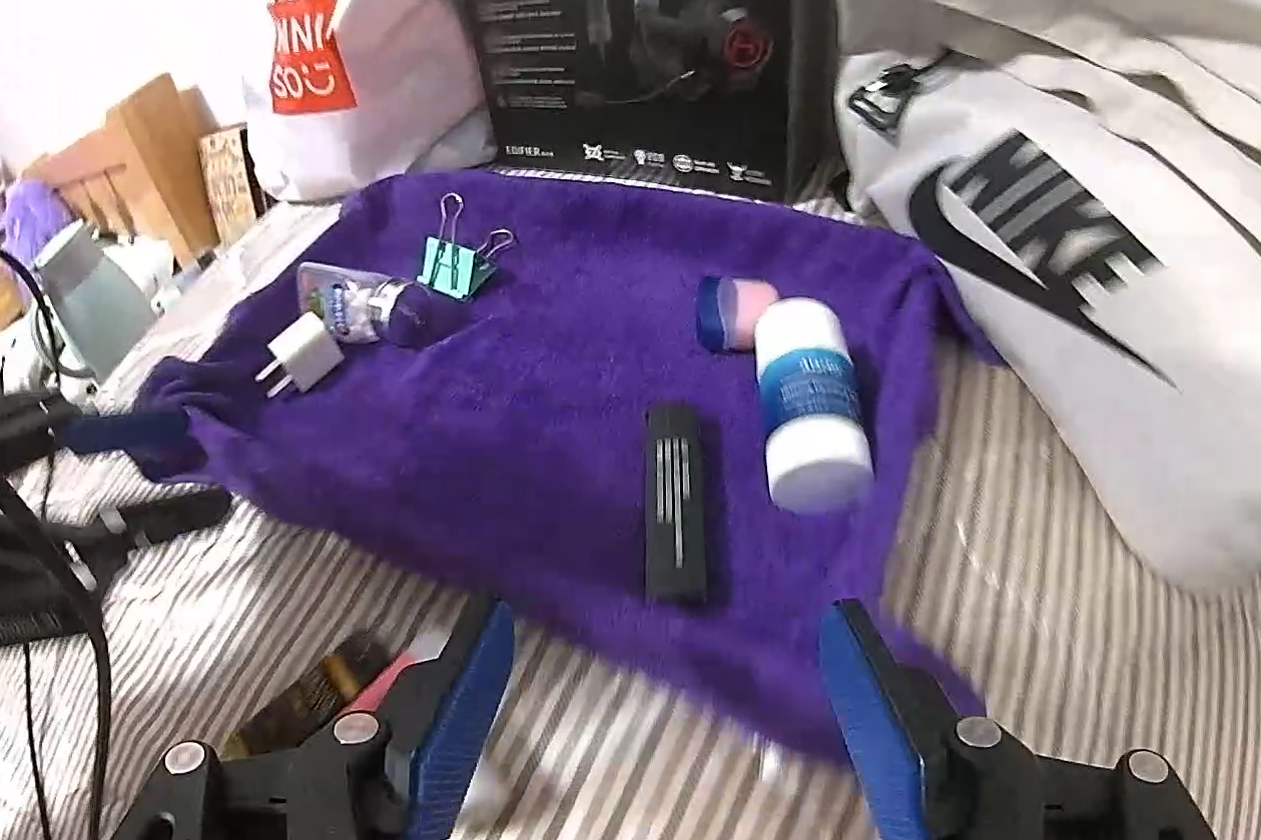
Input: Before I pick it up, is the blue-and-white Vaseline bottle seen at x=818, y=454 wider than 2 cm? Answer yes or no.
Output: yes
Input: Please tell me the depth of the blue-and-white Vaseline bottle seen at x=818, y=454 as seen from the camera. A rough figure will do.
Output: 19 cm
